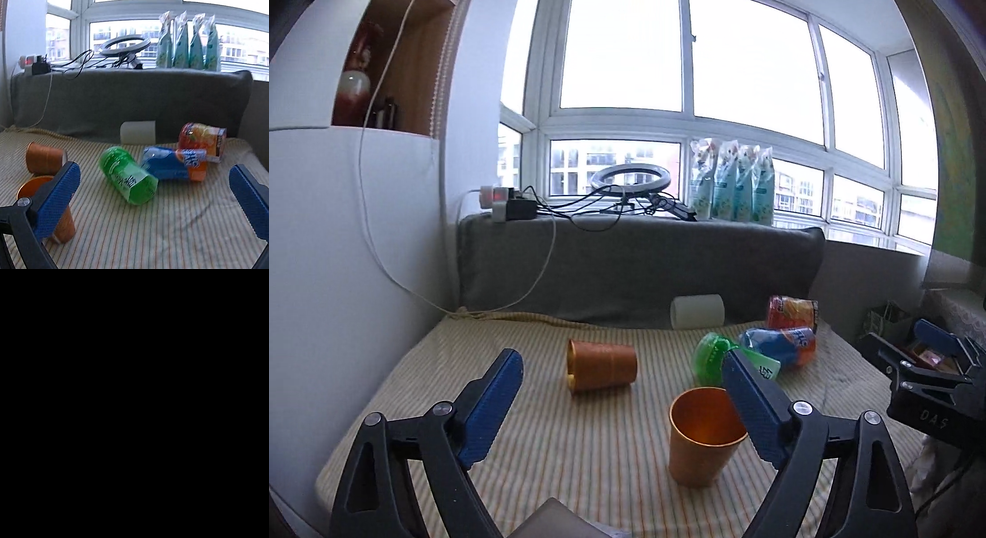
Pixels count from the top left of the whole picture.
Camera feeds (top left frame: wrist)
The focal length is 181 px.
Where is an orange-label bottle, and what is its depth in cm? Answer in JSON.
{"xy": [202, 139], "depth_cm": 37.7}
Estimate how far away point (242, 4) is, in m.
1.096
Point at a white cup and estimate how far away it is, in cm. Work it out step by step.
Location: (137, 131)
Endpoints: (119, 133), (155, 132)
Apparent span = √((155 − 119)² + (133 − 132)²) = 36 px
Real span ≈ 10.0 cm
Distance from the camera = focal length × real span ÷ apparent span = 181 × 10.0 ÷ 36 = 50.3 cm
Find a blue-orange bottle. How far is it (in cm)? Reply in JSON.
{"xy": [174, 167], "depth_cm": 32.4}
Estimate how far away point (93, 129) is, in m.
0.549
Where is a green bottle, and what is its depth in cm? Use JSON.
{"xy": [127, 177], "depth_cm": 27.9}
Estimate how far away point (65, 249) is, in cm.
17.9
